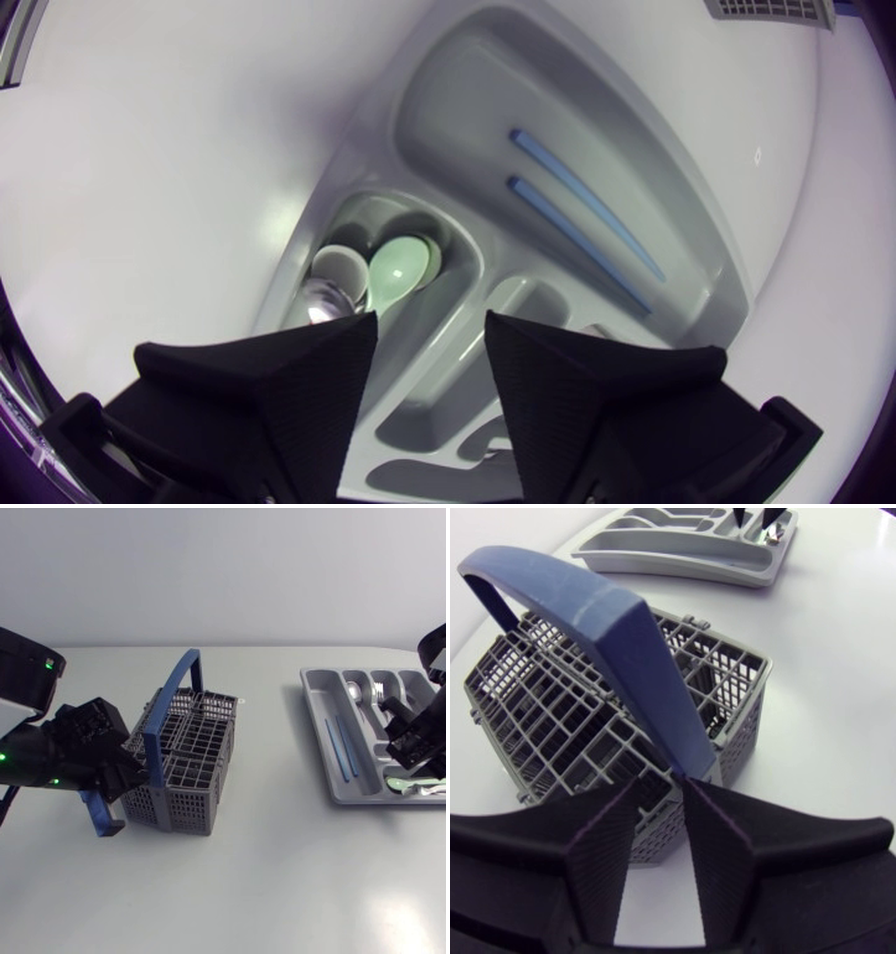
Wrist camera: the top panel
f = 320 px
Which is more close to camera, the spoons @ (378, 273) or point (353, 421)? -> Point (353, 421)
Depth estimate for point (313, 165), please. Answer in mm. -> Around 130 mm
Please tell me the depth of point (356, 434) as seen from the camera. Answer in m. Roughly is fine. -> Around 0.14 m
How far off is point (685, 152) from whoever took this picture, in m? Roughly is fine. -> Around 0.11 m
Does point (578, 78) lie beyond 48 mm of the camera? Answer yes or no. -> Yes
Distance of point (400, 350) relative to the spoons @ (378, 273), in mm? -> Around 38 mm
